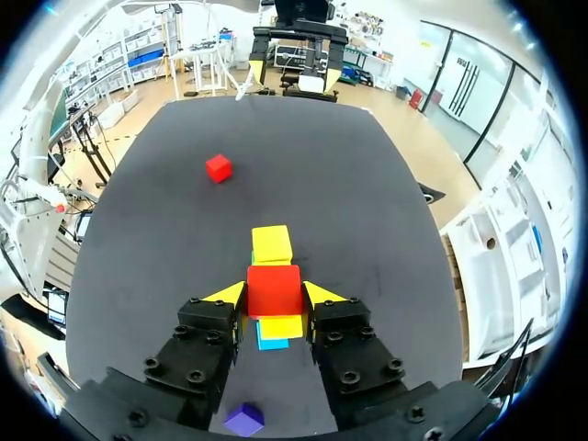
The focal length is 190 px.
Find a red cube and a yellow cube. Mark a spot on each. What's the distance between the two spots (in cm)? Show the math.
Red cube: pixel (219, 169), depth ≈ 28.5 cm
Yellow cube: pixel (272, 247), depth ≈ 15.5 cm
Gap across the image ≈ 13.1 cm
Depth gap = 28.5 - 15.5 = 13.0 cm
Distance = √(gap across the image² + depth gap²) = √(13.1² + 13.0²) = 18.5 cm
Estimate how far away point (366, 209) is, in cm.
30.2
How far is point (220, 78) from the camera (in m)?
2.187
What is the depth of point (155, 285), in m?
0.201
